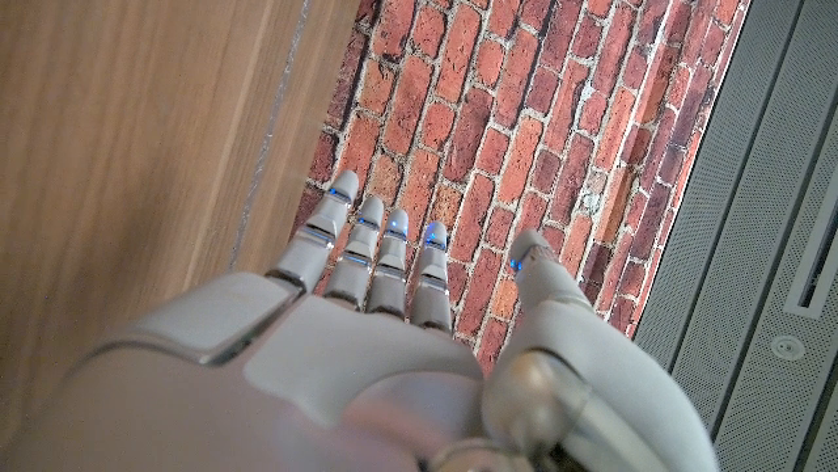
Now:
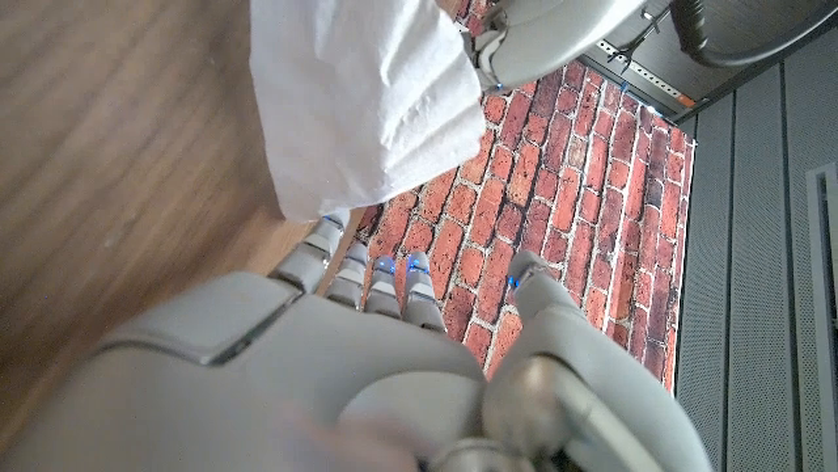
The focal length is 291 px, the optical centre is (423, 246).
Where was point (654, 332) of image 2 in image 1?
[678, 136]
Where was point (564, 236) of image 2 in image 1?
[600, 24]
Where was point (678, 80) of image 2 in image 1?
out of view
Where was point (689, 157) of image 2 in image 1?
out of view
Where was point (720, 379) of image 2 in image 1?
[725, 201]
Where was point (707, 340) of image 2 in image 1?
[723, 164]
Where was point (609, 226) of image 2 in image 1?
[655, 9]
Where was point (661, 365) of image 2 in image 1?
[678, 169]
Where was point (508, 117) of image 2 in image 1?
out of view
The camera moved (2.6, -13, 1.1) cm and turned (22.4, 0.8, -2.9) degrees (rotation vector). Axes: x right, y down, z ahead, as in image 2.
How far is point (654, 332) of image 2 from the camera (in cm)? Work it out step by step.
Match in image 1: (678, 136)
Lens distortion: small, but non-square pixels can throw off triangulation
Depth ≈ 75.4 cm
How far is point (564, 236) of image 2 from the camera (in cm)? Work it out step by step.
Match in image 1: (600, 24)
Lens distortion: small, but non-square pixels can throw off triangulation
Depth ≈ 76.0 cm
